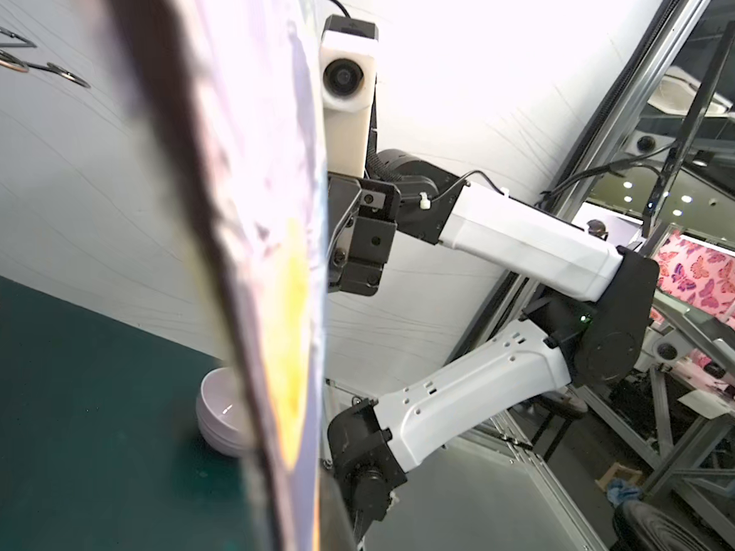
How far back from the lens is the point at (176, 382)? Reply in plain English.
That's 22.7 inches.
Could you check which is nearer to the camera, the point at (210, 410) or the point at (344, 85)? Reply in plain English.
The point at (344, 85) is in front.
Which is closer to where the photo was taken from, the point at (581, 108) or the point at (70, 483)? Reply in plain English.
It's the point at (70, 483).
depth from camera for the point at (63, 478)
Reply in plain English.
The depth is 14.9 inches.
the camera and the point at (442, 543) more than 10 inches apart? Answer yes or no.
yes
